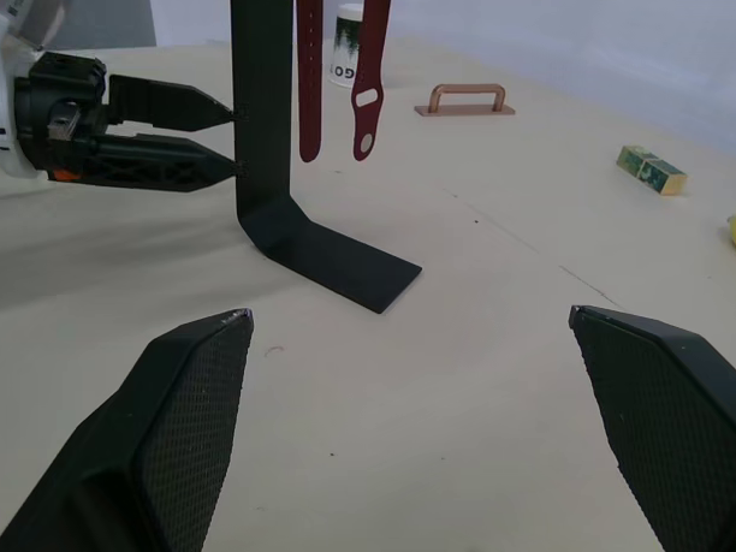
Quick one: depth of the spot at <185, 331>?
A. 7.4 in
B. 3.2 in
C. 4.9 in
B.
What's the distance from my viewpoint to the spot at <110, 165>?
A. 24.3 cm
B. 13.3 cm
A.
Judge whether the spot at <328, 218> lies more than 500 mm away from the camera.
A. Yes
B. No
B.
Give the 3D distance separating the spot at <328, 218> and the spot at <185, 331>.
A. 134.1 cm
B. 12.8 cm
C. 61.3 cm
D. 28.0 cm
D.
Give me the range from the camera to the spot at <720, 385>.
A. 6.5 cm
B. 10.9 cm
A.
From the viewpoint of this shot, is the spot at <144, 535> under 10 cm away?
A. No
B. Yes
B.
